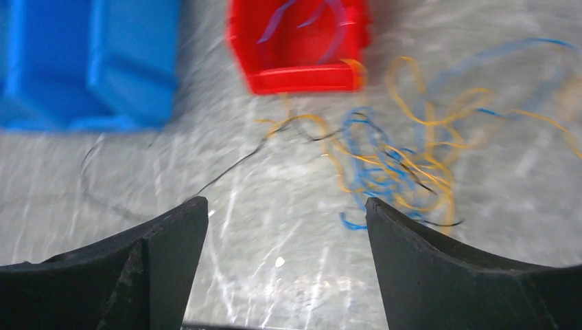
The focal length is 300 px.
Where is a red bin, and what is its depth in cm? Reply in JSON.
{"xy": [311, 38], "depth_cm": 32.2}
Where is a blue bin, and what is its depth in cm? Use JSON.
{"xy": [84, 46], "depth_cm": 41.1}
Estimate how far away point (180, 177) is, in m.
0.39
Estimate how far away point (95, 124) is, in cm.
37.4
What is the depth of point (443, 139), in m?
0.27
